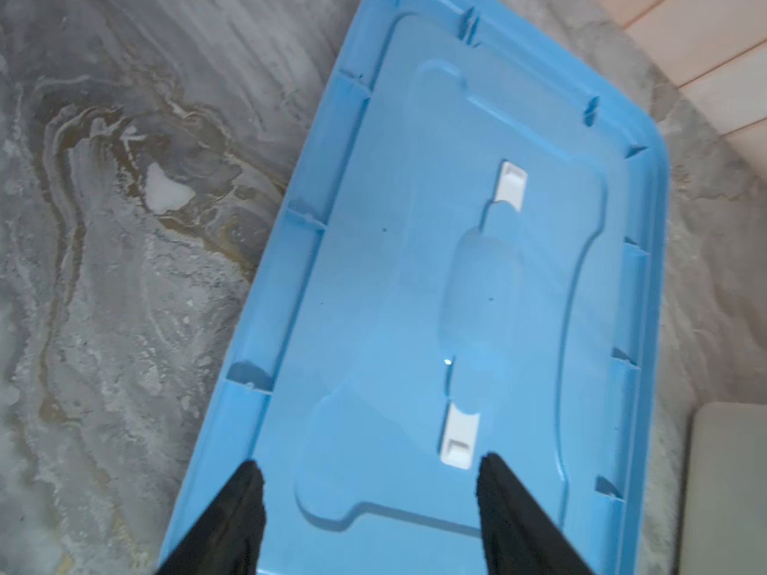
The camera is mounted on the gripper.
Query: what's the forward distance to the blue lid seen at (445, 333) from the fingertips along the gripper's pointing direction
Result: 11.0 centimeters
